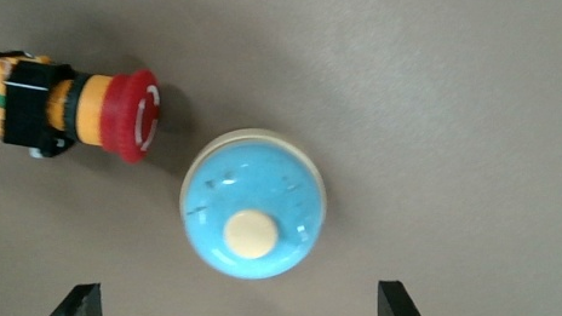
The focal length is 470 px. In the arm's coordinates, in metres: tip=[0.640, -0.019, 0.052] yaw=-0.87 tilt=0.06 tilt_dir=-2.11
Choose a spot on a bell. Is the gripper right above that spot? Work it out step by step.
Bell: at (253, 219)
Where the gripper would land: (241, 258)
Offset right in the picture ~ 0.006 m
Offset up in the picture ~ 0.018 m
Picture right, in the arm's axes = (cos(yaw), sin(yaw)) = (cos(-0.87), sin(-0.87)) = (0.645, -0.764)
Picture up, in the arm's axes = (-sin(yaw), cos(yaw)) = (0.764, 0.645)
Move = offset right * picture right + offset up * picture up = 0.006 * (0.645, -0.764) + 0.018 * (0.764, 0.645) = (0.018, 0.007) m
Goal = tip + move = (0.640, -0.019) + (0.018, 0.007) = (0.658, -0.012) m
Length of the move = sqrt(0.018**2 + 0.007**2) = 0.019 m
Lined up (within 0.02 m)? 0.019 < 0.02, so yes
